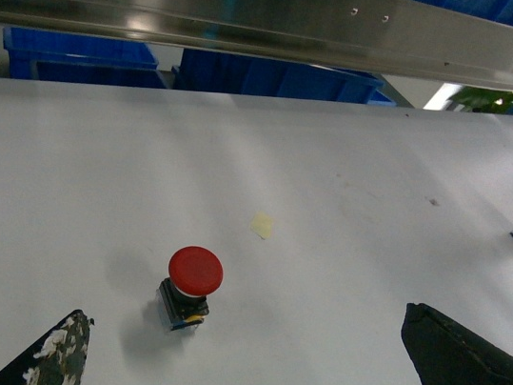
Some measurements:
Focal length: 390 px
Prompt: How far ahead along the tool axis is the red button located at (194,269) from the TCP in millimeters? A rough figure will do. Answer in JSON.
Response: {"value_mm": 140}

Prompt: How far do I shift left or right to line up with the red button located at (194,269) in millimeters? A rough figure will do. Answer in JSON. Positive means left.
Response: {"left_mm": 24}

